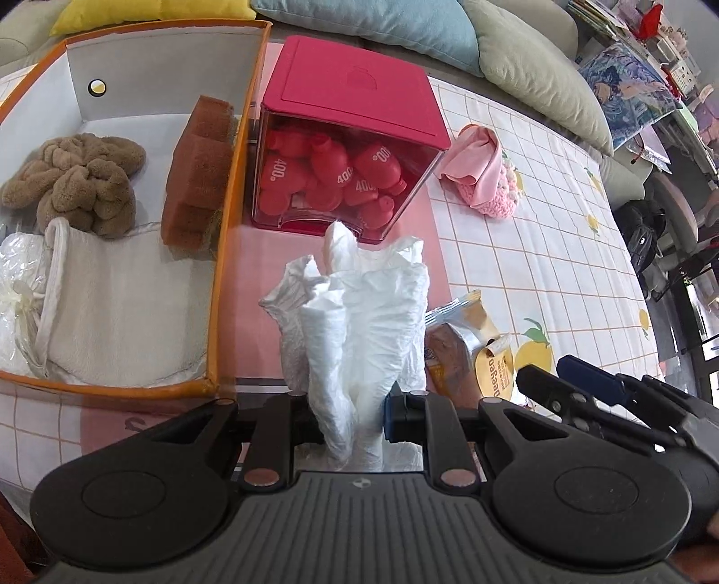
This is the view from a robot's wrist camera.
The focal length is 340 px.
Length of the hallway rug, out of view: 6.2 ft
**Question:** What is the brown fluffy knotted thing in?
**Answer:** The orange-rimmed bin

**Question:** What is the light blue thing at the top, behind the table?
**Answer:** It is a light blue cushion.

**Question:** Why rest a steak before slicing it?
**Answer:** Resting helps the meat hold on to its juices when it is cut.

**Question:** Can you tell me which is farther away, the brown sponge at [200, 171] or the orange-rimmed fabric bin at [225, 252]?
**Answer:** The brown sponge

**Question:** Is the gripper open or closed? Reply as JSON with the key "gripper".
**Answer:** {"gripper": "closed"}

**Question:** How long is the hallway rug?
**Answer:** The hallway rug is 6.2 ft long.

